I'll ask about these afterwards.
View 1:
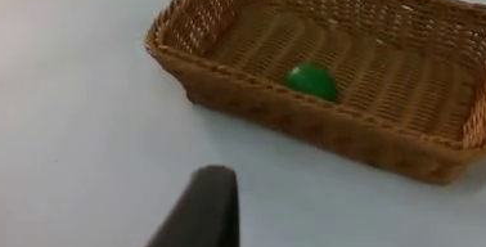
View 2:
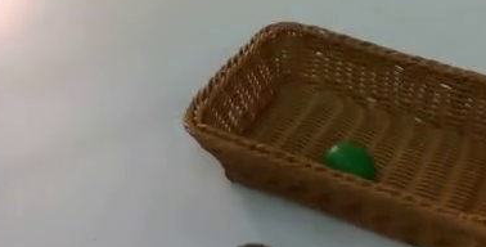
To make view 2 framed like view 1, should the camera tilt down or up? Down
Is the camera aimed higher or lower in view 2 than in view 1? Higher
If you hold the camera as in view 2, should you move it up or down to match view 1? Down
